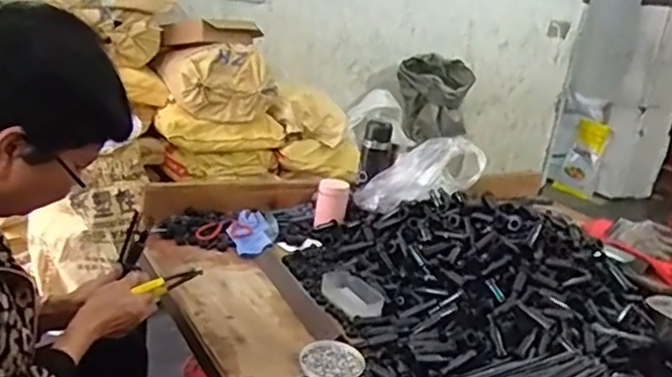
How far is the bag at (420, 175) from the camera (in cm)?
136.6
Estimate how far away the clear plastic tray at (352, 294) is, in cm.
107.9
